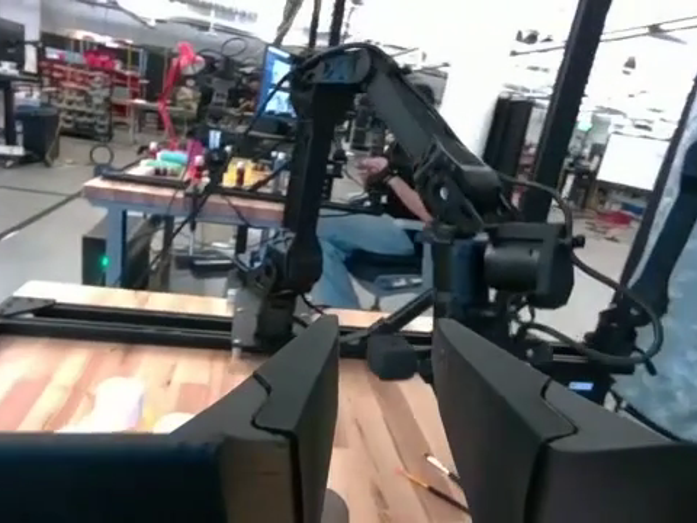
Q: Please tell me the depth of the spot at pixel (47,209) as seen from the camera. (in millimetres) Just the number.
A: 3843
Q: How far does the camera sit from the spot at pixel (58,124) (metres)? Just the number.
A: 5.14
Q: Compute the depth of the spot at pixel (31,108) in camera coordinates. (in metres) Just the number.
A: 4.98
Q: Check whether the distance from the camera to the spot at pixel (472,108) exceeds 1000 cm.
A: Nope.
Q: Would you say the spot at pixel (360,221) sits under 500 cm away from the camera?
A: Yep.
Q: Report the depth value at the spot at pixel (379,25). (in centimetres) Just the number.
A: 456
